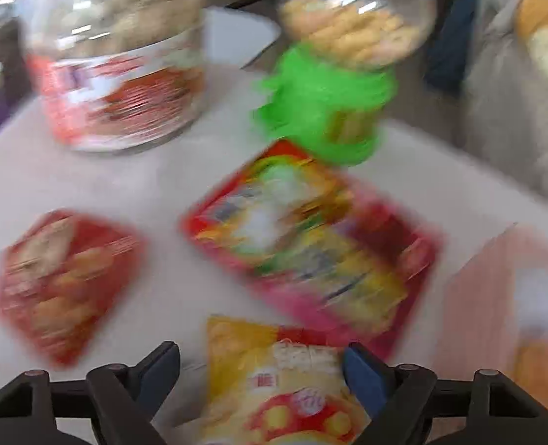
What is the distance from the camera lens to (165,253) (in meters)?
0.192

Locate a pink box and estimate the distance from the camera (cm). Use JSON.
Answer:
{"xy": [480, 284], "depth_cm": 15.9}

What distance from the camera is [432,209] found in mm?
235

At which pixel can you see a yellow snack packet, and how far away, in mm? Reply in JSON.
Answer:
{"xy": [279, 387], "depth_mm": 128}

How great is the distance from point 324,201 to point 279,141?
0.053m

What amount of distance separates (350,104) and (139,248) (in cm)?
14.9

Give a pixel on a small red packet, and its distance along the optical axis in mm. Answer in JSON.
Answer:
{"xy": [67, 279], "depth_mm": 161}

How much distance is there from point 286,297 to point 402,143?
16.5 cm

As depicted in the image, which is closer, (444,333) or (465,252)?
(444,333)

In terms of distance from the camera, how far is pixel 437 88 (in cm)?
133.5

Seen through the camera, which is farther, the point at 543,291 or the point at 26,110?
the point at 26,110

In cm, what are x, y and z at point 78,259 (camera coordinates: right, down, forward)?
(-9.9, 1.7, 16.7)

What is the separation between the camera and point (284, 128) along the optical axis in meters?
0.244

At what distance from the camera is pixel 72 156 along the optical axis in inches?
8.90

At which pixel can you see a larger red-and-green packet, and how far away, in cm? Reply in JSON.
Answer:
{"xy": [313, 250], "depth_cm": 18.8}

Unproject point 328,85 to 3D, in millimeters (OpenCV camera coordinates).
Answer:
(34, -84, 212)

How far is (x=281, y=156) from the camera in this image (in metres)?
0.225

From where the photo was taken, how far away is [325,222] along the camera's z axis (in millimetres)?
197

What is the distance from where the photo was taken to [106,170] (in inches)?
8.72

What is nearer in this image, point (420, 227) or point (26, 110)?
point (420, 227)

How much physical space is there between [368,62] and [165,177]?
14.1cm
